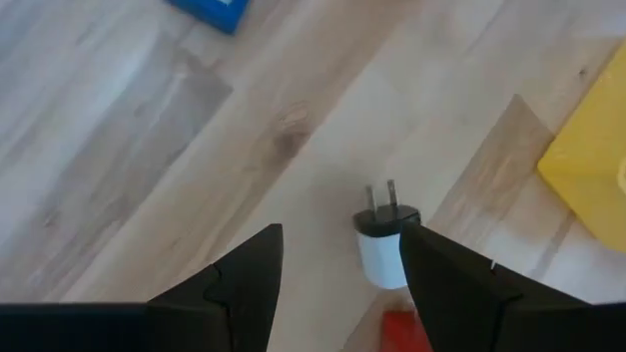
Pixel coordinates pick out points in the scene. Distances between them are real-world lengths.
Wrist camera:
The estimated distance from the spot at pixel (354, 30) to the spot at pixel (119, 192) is 0.145 m.
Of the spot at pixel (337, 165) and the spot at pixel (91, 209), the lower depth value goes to the spot at pixel (91, 209).
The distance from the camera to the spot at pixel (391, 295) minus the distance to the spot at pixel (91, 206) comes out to 0.046 m.
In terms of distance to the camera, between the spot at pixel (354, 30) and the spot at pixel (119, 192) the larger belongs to the spot at pixel (354, 30).
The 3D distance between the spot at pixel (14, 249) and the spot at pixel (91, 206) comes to 0.034 m.
